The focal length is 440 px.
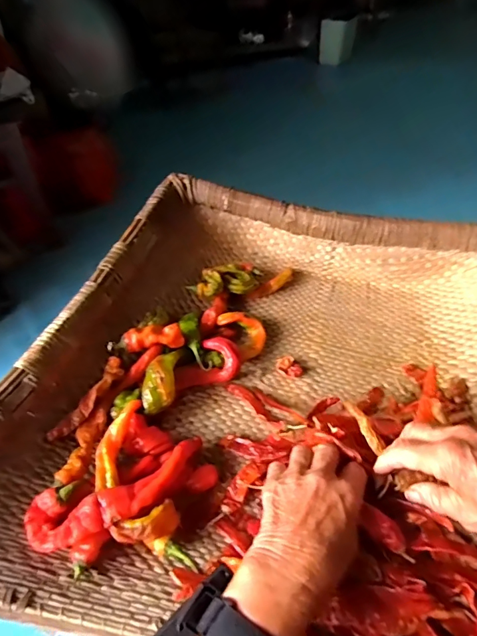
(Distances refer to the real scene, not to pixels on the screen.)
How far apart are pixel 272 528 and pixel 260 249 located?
517 mm

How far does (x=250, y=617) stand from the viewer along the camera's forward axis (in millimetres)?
268

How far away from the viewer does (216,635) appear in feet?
0.871

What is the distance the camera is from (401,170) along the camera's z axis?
7.278 feet

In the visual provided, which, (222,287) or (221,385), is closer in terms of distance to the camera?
(221,385)

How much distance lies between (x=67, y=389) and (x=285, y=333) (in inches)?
11.92

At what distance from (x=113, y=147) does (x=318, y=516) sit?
7.936 feet

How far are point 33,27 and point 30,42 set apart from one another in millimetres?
60

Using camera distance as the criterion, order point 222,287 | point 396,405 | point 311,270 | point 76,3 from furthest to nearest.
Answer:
point 76,3
point 311,270
point 222,287
point 396,405

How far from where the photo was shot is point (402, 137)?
218.8 centimetres

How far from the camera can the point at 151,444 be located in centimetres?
46.8

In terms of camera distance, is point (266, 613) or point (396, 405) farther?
point (396, 405)

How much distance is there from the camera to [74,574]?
0.373 meters

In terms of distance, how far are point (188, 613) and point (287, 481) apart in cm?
11.4

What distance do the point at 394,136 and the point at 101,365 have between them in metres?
2.141

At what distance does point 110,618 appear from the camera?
0.354 metres

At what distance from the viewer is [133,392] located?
510mm

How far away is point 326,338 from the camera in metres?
0.629

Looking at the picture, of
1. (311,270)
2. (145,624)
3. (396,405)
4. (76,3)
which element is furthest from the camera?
(76,3)

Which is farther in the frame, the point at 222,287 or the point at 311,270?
the point at 311,270

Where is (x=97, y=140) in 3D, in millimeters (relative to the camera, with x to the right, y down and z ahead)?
(-723, -910, 2246)

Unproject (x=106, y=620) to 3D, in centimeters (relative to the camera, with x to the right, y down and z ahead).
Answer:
(-10.6, 24.3, 35.2)

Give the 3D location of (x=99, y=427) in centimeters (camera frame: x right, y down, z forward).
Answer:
(-14.9, 11.8, 47.2)
